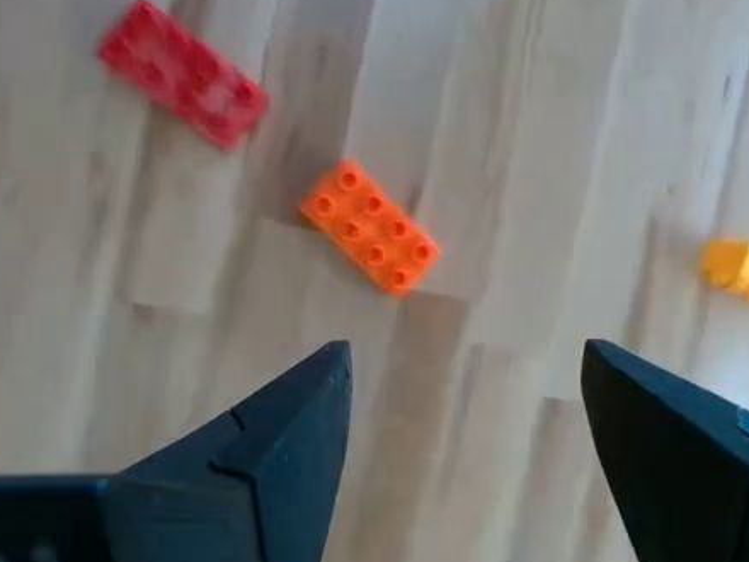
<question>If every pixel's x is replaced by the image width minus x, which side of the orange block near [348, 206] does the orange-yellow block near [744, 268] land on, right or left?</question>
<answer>left</answer>
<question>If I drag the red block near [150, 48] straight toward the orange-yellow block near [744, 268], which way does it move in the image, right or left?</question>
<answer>right</answer>
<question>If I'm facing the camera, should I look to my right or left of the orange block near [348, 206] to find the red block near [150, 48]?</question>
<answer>right</answer>
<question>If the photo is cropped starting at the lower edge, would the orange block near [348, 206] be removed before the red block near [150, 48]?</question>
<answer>yes</answer>
